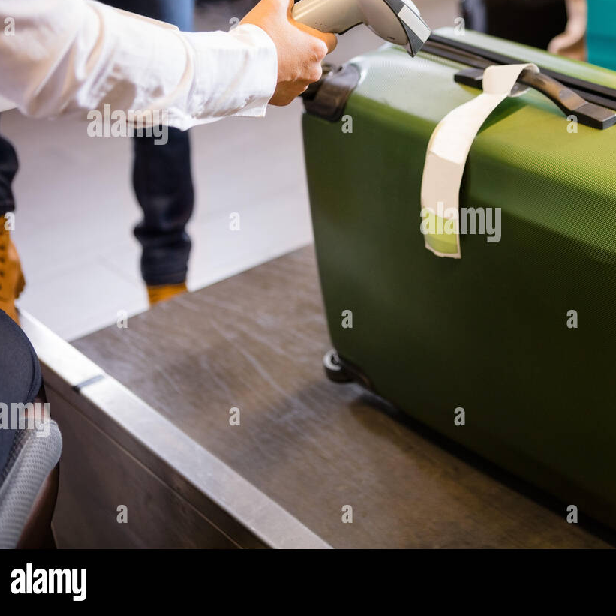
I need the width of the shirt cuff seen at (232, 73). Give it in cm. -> 11.4 centimetres
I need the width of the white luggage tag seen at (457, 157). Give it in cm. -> 5.0 centimetres
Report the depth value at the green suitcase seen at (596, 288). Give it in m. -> 1.680 metres
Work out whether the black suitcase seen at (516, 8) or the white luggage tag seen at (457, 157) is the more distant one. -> the black suitcase
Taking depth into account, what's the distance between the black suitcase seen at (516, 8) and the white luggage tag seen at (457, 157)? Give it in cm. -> 179.0 centimetres
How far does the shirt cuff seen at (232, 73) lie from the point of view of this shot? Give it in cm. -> 156.2 centimetres
